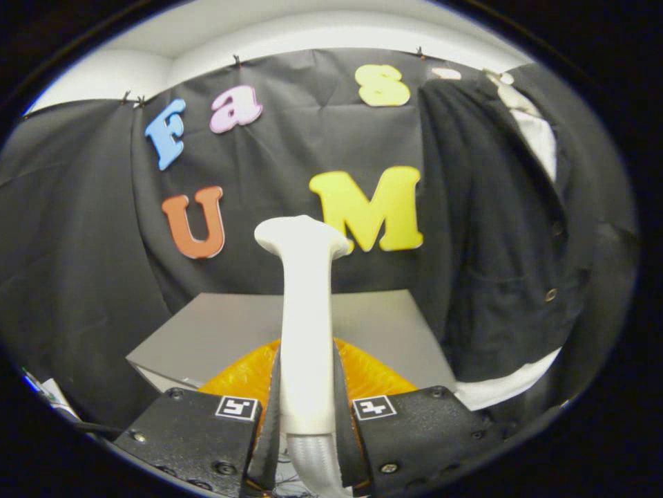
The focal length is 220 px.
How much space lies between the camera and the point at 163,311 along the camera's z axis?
30.15 inches

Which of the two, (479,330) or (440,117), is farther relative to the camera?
(479,330)

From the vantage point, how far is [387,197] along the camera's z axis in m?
0.687

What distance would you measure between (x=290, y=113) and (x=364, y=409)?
82.2cm

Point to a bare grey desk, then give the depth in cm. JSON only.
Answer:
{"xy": [223, 332], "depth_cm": 34.7}

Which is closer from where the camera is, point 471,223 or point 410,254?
point 471,223

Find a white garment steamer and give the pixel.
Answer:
[305,312]

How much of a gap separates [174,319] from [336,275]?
54.6 cm

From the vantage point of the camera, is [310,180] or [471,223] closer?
[471,223]

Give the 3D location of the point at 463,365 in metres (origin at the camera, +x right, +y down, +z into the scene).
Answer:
(0.239, 0.230, 0.285)

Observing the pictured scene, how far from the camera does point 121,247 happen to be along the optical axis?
0.592 metres

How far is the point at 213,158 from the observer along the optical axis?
653mm

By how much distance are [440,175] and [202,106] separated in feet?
2.976

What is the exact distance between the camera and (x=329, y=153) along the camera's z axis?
0.655 m

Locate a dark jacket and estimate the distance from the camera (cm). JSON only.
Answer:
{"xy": [498, 241], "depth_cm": 24.0}

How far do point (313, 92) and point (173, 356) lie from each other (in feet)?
3.037

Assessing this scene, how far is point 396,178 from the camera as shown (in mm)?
667

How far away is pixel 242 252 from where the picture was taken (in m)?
0.749

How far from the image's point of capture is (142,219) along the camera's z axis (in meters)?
0.683

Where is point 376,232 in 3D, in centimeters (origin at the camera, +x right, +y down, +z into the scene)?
(14.7, -6.4, 72.3)
